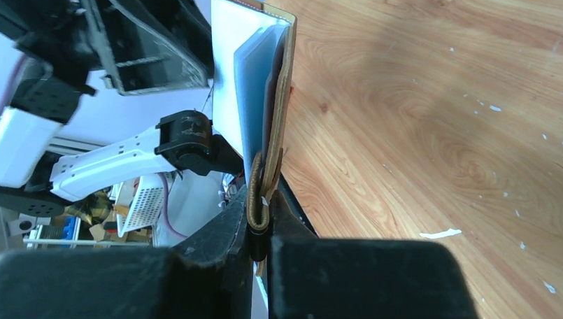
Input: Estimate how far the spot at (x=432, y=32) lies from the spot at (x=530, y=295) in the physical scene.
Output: 0.227 m
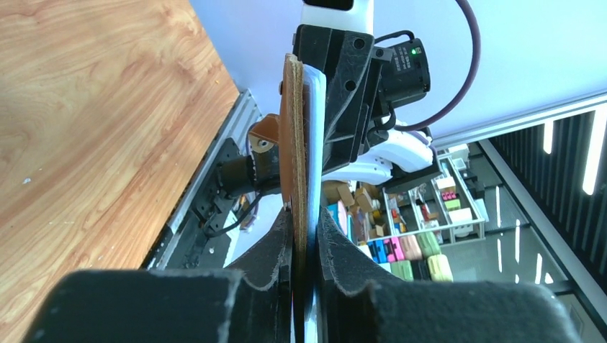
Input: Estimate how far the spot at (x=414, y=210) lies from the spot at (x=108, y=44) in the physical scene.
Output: 4.695 m
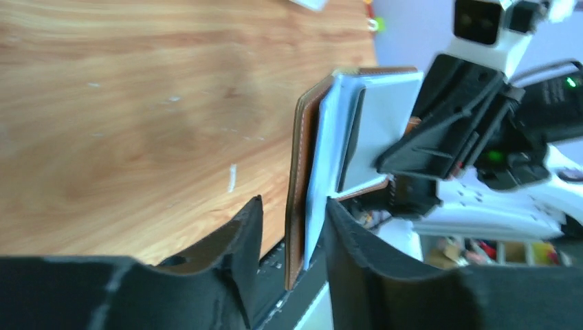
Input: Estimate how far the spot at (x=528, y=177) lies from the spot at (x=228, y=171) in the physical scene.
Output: 0.344 m
